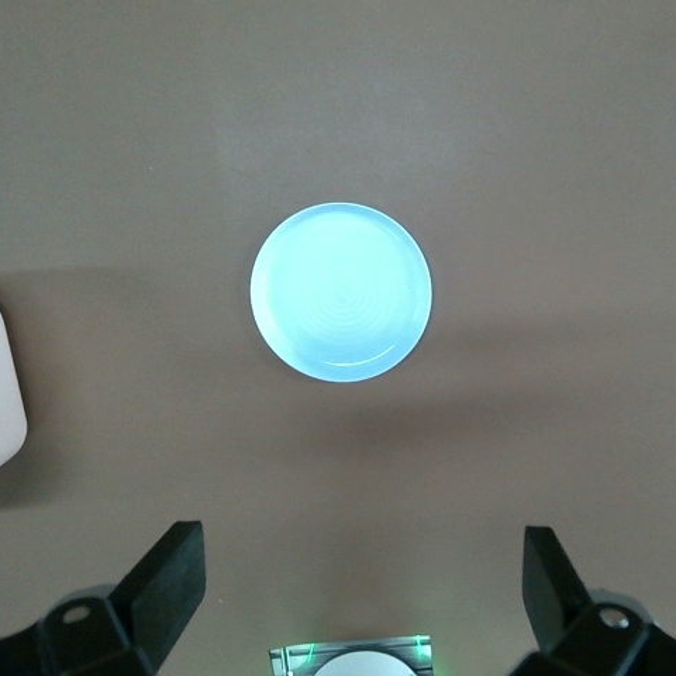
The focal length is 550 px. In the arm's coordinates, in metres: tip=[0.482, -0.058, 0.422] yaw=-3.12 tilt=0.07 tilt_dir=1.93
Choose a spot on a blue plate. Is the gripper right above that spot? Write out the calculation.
Blue plate: pixel (340, 275)
Spot straight below the gripper: (381, 324)
Gap right in the picture ≈ -0.042 m
Gap up in the picture ≈ 0.052 m
Picture right, in the arm's axes = (cos(yaw), sin(yaw)) = (cos(-3.12), sin(-3.12)) = (-1.000, -0.022)
Picture up, in the arm's axes = (-sin(yaw), cos(yaw)) = (0.022, -1.000)
Move = gap right × picture right + gap up × picture up = -0.042 × (-1.000, -0.022) + 0.052 × (0.022, -1.000) = (0.043, -0.051) m
Target = tip + move = (0.482, -0.058) + (0.043, -0.051) = (0.525, -0.109) m
Length of the move = √(0.043² + (-0.051)²) = 0.067 m
Lined up (within 0.02 m)? 0.067 ≥ 0.02, so no
